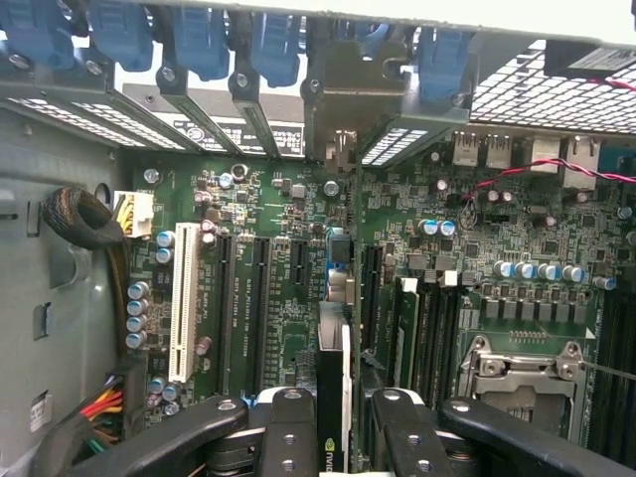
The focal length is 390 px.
Quick one: depth of the surface at [595, 166] (cm)? That's 19.3 cm.
Quick one: depth of the motherboard at pixel [278, 298] (cm)? That's 22.2 cm.
Quick one: depth of the processor socket at pixel [522, 367] (cm)? That's 22.4 cm.
Quick one: depth of the surface at [181, 447] (cm)? That's 8.3 cm.
Quick one: depth of the surface at [324, 38] (cm)? That's 10.4 cm.
